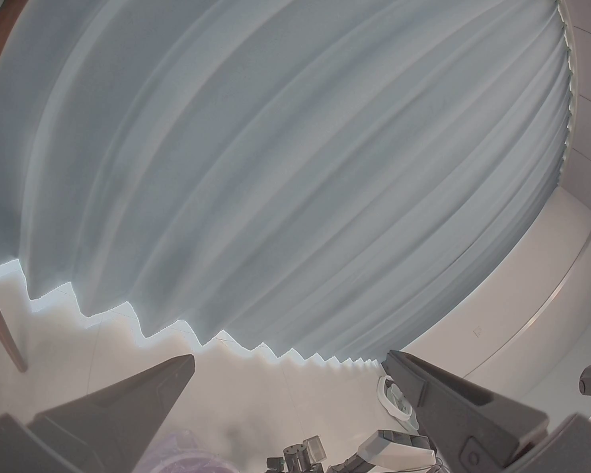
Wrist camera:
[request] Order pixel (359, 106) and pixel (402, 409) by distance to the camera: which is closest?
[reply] pixel (359, 106)
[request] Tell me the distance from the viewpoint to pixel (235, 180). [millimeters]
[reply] 413 millimeters
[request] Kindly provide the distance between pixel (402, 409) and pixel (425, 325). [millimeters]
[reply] 746 millimeters
